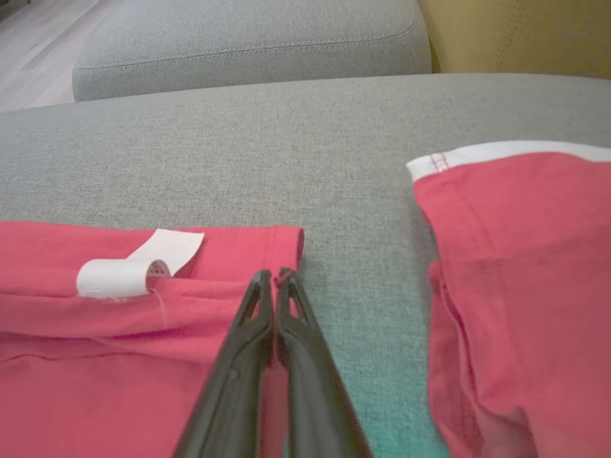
If I'm looking through this camera, how far away is the spot at 386,291? (Unit: inches)
Answer:
5.6
If I'm looking through this camera, how far away is the yellow backrest at 564,39? (Unit: inches)
Answer:
13.6
If I'm looking through this camera, how far away is the white hem at 508,150? (Unit: inches)
Answer:
6.0
